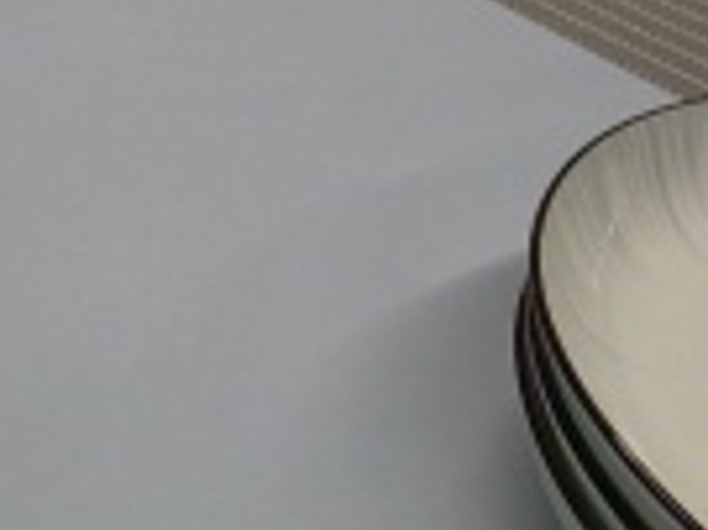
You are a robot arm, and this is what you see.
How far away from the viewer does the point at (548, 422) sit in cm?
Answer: 21.2
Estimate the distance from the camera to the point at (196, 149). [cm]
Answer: 32.3
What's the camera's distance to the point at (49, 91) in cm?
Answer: 33.7
